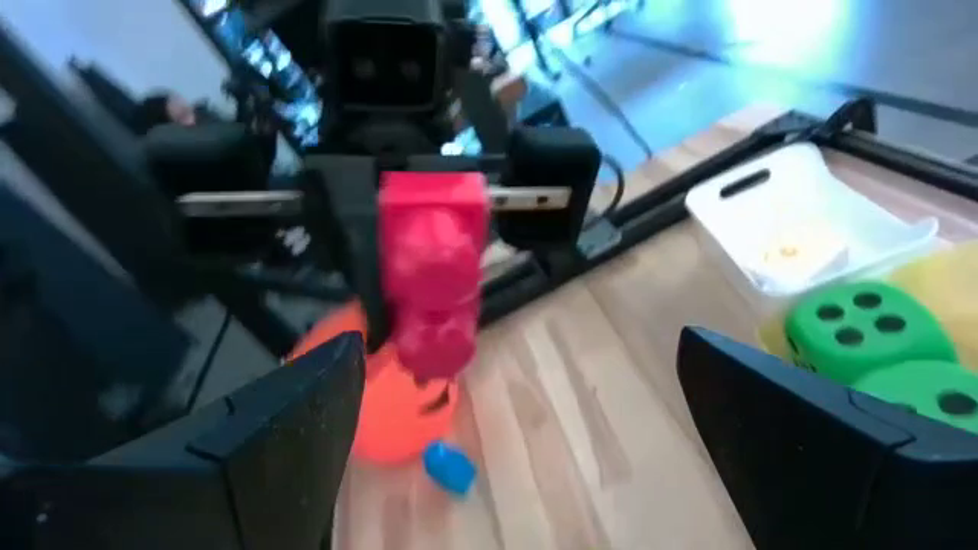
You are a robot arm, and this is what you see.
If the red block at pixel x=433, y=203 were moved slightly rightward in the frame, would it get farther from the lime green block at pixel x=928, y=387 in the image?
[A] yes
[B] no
B
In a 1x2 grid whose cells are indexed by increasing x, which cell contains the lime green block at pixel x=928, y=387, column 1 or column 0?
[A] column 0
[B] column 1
B
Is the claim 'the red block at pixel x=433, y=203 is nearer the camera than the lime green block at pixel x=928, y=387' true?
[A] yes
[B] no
A
